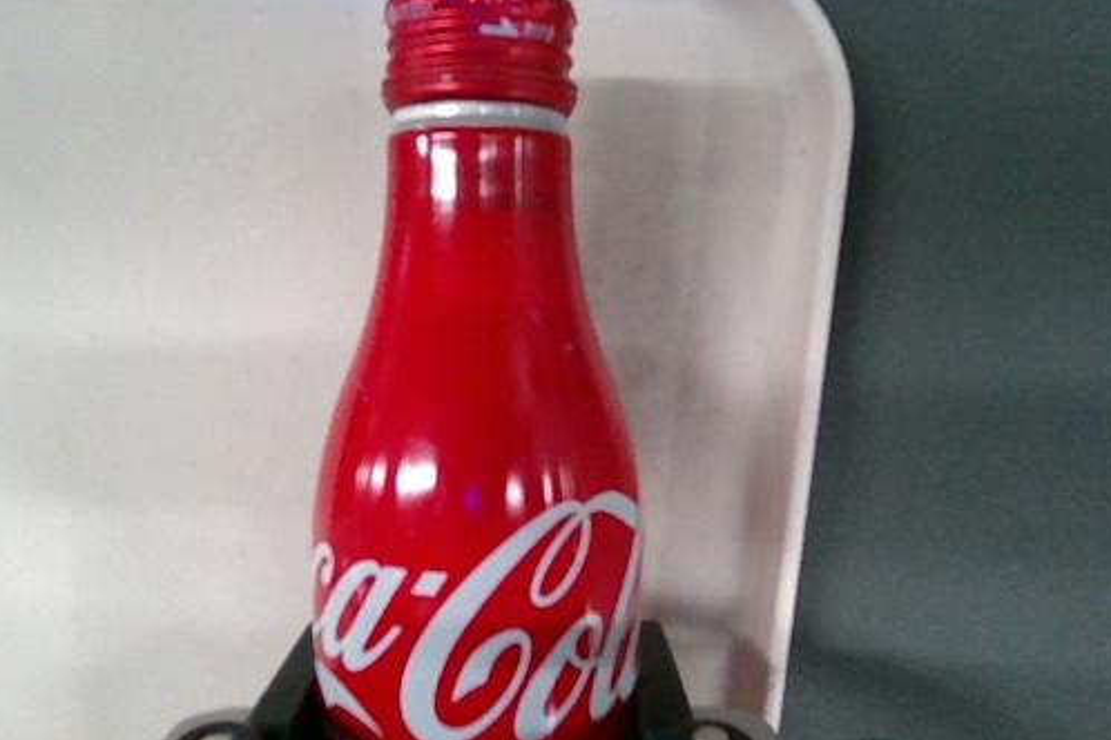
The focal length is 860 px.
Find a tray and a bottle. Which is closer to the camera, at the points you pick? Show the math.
Tray: at (94, 123), depth ≈ 18.2 cm
Bottle: at (476, 507), depth ≈ 11.0 cm
Comparison: 11.0 < 18.2
Answer: bottle
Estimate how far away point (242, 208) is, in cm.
17.9
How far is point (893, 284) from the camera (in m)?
0.16
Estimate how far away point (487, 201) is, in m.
0.12
